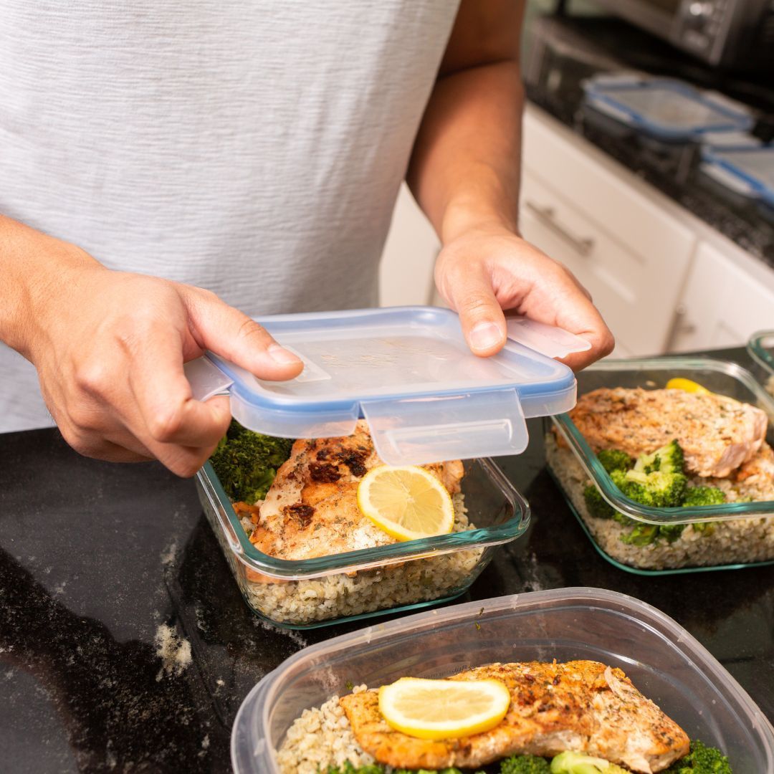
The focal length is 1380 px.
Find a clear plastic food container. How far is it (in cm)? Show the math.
Position in the image: (368, 566)
Opposite edges: (236, 577), (522, 533)
Apparent size = √((522 - 236)² + (577 - 533)²) = 289 px
Actual size ≈ 13.3 cm
Depth = focal length × actual size / apparent size = 1380 × 13.3 / 289 = 63.5 cm
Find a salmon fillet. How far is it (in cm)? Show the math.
Position in the image: (327, 499)
Opposite edges: (250, 536), (459, 461)
Apparent size = √((459 - 250)² + (536 - 461)²) = 222 px
Actual size ≈ 10.6 cm
Depth = focal length × actual size / apparent size = 1380 × 10.6 / 222 = 65.9 cm
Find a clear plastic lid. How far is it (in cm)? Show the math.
Position in the image: (399, 384)
Opposite edges: (189, 378), (572, 387)
Apparent size = √((572 - 189)² + (387 - 378)²) = 383 px
Actual size ≈ 16.9 cm
Depth = focal length × actual size / apparent size = 1380 × 16.9 / 383 = 60.9 cm
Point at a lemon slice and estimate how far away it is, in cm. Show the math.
Position in the image: (443, 706)
Opposite edges: (379, 706), (509, 704)
Apparent size = √((509 - 379)² + (706 - 704)²) = 130 px
Actual size ≈ 5.5 cm
Depth = focal length × actual size / apparent size = 1380 × 5.5 / 130 = 58.4 cm
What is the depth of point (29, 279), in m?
0.65
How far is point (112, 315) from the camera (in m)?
0.59
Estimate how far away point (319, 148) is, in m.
0.81
